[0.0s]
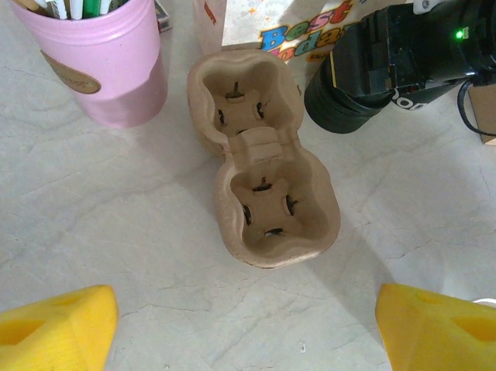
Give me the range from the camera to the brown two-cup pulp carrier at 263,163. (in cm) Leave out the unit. 28.3
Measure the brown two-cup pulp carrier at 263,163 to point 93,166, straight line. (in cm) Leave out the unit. 19.2
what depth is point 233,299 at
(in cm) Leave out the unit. 31.5
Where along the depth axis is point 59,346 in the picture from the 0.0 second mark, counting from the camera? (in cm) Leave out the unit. 6.7
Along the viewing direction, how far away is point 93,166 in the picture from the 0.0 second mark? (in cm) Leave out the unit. 33.5
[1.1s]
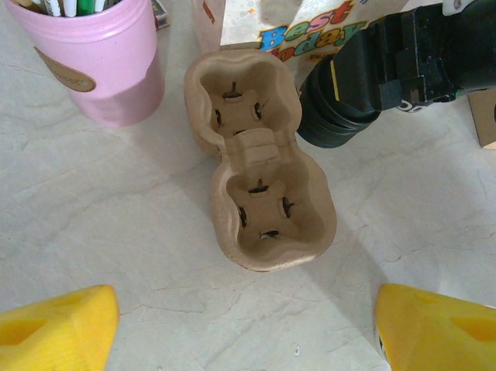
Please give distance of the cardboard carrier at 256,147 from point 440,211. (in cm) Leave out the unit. 26.9
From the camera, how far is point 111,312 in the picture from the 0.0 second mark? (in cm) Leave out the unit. 9.2
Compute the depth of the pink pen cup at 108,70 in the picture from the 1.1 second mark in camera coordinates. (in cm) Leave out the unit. 25.8
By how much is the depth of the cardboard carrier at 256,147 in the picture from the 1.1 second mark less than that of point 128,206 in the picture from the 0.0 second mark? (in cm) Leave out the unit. 5.0
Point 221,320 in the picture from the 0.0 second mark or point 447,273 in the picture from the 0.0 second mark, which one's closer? point 221,320 in the picture from the 0.0 second mark
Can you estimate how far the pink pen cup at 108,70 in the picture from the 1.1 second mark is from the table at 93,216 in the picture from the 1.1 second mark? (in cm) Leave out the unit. 15.0
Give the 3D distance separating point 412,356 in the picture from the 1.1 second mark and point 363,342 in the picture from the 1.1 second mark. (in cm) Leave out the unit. 29.1
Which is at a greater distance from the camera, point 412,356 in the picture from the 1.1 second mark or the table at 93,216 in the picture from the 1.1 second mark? table at 93,216 in the picture from the 1.1 second mark
